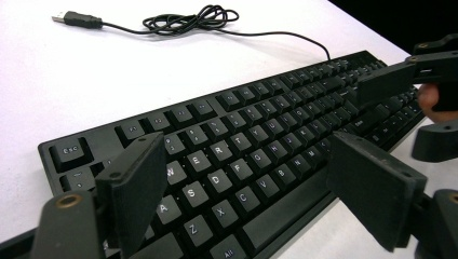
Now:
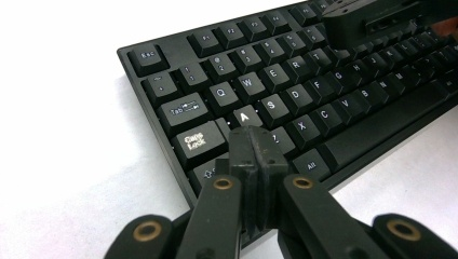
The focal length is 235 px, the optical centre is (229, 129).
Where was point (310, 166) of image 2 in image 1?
[227, 254]
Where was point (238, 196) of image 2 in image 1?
on the gripper
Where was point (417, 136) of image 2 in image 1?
[334, 206]
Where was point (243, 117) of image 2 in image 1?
[162, 208]
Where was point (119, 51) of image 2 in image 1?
[40, 146]
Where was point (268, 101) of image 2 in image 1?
[189, 189]
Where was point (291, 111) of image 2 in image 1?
[211, 197]
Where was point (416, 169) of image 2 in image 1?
[334, 240]
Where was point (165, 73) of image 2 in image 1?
[86, 168]
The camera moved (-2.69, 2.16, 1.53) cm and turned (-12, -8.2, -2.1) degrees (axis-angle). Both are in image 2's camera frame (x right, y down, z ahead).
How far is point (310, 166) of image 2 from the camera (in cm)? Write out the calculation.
Same point in image 1: (227, 254)
Lens distortion: small
With the camera's turn undone = (227, 254) rotated by (12, 8.2, 2.1) degrees = (256, 197)
Parallax in x = 256 - 310 = -54 px
Pixels from centre = 256 - 229 = 27 px
Depth = (focal length * move right - pixels from centre * move ahead) / parallax = (235 * (-2.69) - 27 * 1.53) / (-54) = (-632.15 - 41.31) / (-54) = -673.46 / (-54) = 12.5 cm
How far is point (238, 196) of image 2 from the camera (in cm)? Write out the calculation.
Same point in image 1: it moves with the camera, so can't triangulate
Depth ~ 6.4 cm
